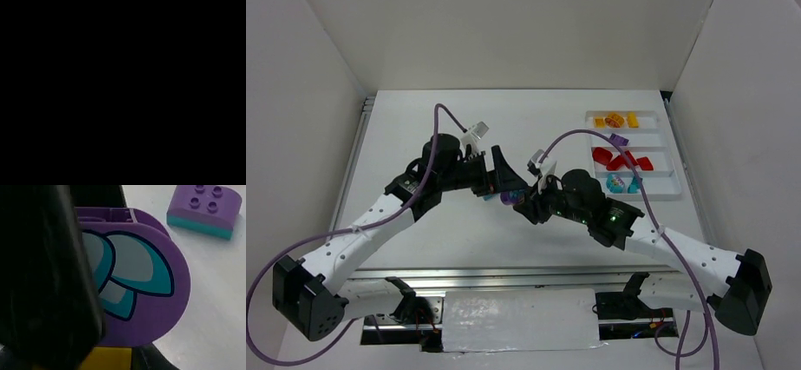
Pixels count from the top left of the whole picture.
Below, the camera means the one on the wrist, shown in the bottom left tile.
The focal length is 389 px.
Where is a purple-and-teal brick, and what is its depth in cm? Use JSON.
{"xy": [206, 211], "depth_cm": 34.3}
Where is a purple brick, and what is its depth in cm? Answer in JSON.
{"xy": [144, 290], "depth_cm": 11.3}
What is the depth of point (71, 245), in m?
0.062
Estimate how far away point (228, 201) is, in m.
0.344
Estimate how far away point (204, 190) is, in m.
0.347
